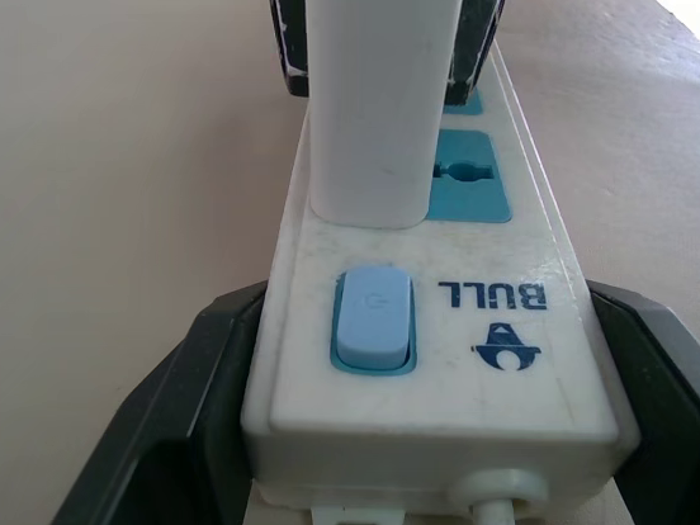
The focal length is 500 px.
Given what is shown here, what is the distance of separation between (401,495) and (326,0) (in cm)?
7.7

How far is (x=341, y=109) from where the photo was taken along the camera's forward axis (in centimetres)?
8.1

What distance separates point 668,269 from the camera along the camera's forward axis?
0.452 feet

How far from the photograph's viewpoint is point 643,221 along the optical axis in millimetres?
152

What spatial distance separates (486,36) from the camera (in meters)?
0.101

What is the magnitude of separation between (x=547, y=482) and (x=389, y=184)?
5.6 centimetres

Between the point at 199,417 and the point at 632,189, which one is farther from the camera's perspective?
the point at 632,189

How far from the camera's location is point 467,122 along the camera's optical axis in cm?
12.5

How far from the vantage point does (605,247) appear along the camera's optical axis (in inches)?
5.63

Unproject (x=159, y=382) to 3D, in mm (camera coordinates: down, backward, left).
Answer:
(16, -69, 26)

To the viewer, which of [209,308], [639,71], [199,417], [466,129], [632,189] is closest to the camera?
[199,417]

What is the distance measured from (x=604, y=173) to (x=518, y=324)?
0.375ft

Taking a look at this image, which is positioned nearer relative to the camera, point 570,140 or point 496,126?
point 496,126

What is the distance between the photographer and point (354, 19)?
0.230 ft

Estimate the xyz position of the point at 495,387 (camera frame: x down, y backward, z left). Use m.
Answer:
(0.019, -0.074, -0.022)

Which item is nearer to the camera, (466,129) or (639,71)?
(466,129)

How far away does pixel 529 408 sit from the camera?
71mm

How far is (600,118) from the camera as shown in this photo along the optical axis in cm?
19.5

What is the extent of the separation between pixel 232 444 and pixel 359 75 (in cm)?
5.7

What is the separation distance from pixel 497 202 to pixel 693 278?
0.249 feet

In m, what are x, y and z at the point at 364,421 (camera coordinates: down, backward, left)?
(0.022, -0.070, -0.002)

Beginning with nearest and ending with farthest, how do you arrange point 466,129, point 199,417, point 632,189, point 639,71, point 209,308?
point 199,417 → point 209,308 → point 466,129 → point 632,189 → point 639,71

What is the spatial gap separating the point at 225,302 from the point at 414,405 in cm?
3.7
